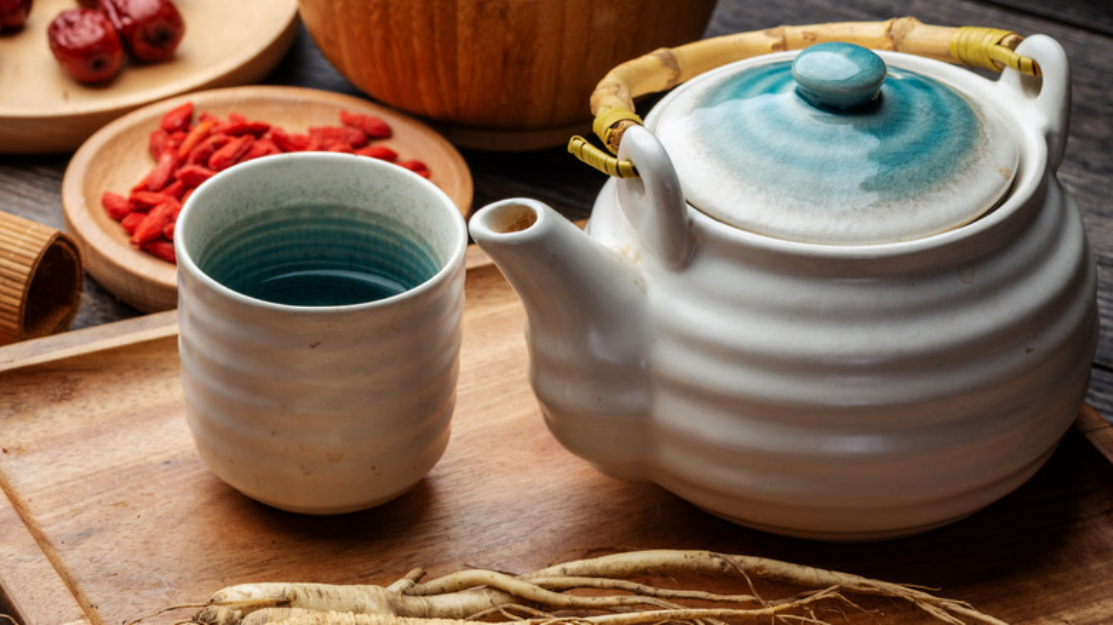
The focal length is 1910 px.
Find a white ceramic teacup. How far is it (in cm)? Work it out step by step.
Pixel: (320, 327)
Opposite edges: (317, 153), (323, 512)
Span in the image = √((323 − 317)² + (512 − 153)²) = 359 px
Actual span ≈ 9.6 cm
Depth = focal length × actual span ÷ span in the image = 1910 × 9.6 ÷ 359 = 51.1 cm
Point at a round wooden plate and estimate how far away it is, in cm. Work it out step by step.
Pixel: (133, 163)
Opposite edges: (64, 214), (421, 123)
Span in the image = √((421 − 64)² + (214 − 123)²) = 368 px
Actual span ≈ 13.5 cm
Depth = focal length × actual span ÷ span in the image = 1910 × 13.5 ÷ 368 = 70.1 cm
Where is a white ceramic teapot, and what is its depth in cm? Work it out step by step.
Pixel: (818, 293)
Opposite edges: (531, 344), (1088, 246)
Span in the image = √((1088 − 531)² + (344 − 246)²) = 566 px
Actual span ≈ 14.6 cm
Depth = focal length × actual span ÷ span in the image = 1910 × 14.6 ÷ 566 = 49.3 cm
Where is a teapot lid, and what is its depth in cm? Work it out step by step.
Pixel: (835, 149)
Opposite edges: (649, 126), (1015, 163)
Span in the image = √((1015 − 649)² + (163 − 126)²) = 368 px
Actual span ≈ 9.6 cm
Depth = focal length × actual span ÷ span in the image = 1910 × 9.6 ÷ 368 = 49.8 cm
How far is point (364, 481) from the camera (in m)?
0.511
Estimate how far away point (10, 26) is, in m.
0.781
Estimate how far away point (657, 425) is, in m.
0.500
